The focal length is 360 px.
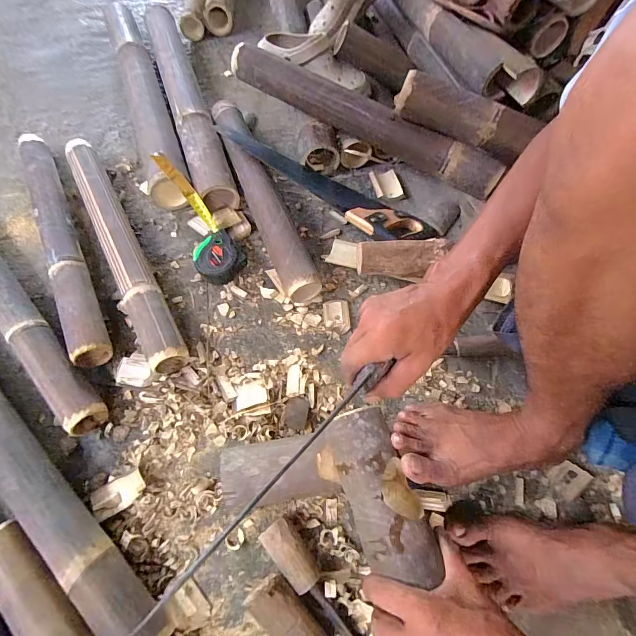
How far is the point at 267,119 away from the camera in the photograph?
2.715 feet

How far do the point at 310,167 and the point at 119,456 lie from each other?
61.5 centimetres

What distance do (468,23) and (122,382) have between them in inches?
32.00

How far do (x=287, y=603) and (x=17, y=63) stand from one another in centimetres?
126.4

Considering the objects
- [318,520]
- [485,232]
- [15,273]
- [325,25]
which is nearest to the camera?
[485,232]

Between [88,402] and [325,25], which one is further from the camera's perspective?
[325,25]

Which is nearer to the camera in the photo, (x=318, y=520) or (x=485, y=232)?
(x=485, y=232)

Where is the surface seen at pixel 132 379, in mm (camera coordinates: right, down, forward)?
(-280, 93, 545)

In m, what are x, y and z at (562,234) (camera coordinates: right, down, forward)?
(0.133, -0.046, 0.196)

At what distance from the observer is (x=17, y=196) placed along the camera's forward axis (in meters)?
0.707

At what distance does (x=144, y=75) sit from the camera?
2.597 ft

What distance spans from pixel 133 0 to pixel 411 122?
0.976 meters

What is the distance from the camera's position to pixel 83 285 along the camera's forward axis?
57.9cm

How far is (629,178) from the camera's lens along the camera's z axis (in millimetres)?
154

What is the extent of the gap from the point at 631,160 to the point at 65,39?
128.7 cm

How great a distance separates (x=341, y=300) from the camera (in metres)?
0.614

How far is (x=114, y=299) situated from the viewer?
612 mm

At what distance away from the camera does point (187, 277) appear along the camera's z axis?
0.637 meters

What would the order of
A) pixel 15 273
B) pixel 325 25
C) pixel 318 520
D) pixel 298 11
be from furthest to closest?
pixel 298 11 → pixel 325 25 → pixel 15 273 → pixel 318 520

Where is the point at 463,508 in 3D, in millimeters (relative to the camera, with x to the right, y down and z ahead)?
(192, 251, 477)

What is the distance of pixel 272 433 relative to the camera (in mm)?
511

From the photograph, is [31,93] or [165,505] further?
[31,93]

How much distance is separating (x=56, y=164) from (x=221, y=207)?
37.0 cm
